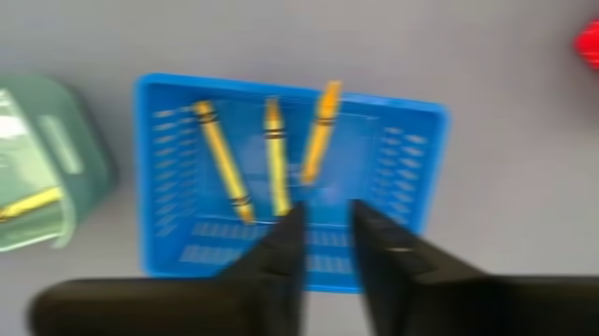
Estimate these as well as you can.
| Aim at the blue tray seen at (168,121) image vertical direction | Up. |
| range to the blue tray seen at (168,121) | 16.5 cm. |
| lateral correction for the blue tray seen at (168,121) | 8.3 cm left. |
